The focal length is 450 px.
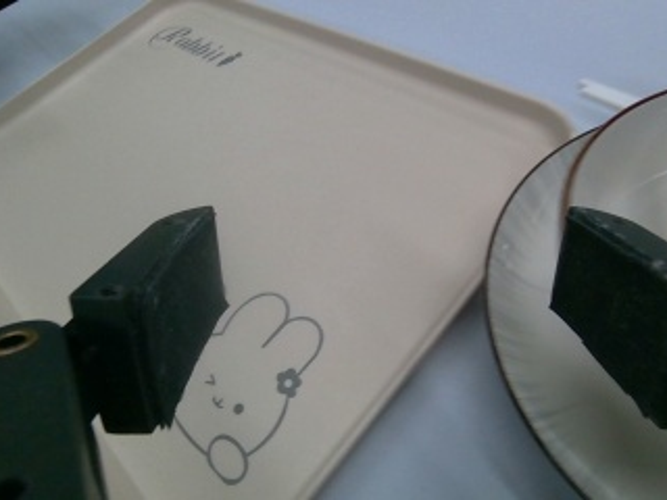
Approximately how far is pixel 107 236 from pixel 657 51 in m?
0.327

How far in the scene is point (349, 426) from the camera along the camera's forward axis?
0.570ft

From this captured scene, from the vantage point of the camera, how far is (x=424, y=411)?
6.80 inches

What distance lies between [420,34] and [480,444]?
256mm

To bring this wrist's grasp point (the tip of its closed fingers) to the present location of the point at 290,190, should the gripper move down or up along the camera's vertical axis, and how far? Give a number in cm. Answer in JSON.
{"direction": "up", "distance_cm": 3.9}

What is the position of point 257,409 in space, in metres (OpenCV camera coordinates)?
(-0.031, 0.066, 0.189)

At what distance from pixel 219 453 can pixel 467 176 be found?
167 millimetres

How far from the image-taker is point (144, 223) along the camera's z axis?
0.268 m

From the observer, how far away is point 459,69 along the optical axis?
0.837 ft

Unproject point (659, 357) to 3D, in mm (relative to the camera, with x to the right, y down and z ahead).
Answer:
(55, 18, 72)

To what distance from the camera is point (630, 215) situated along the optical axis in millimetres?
153

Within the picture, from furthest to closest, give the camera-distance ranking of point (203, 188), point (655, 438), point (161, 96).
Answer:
point (161, 96) → point (203, 188) → point (655, 438)

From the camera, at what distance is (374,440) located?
0.172 metres

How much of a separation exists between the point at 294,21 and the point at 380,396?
277 mm

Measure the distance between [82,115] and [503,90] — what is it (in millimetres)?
304

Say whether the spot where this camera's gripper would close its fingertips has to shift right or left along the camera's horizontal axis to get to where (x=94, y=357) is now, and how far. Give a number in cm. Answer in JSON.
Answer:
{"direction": "left", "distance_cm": 5.4}

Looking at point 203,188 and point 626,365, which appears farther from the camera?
point 203,188

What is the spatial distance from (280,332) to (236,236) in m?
0.064

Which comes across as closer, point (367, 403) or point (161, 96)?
point (367, 403)

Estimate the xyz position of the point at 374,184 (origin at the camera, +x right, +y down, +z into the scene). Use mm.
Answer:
(22, -34, 235)

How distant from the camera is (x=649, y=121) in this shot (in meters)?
0.137

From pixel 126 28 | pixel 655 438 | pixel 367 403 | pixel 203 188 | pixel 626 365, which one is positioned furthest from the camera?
pixel 126 28

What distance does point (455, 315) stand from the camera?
17.7cm

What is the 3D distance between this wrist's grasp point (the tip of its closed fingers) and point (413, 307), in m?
0.084

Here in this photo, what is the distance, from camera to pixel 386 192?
23.0 cm

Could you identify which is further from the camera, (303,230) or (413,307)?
(303,230)

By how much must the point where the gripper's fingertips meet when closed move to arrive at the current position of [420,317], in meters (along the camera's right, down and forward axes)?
(0.020, 0.022, 0.076)
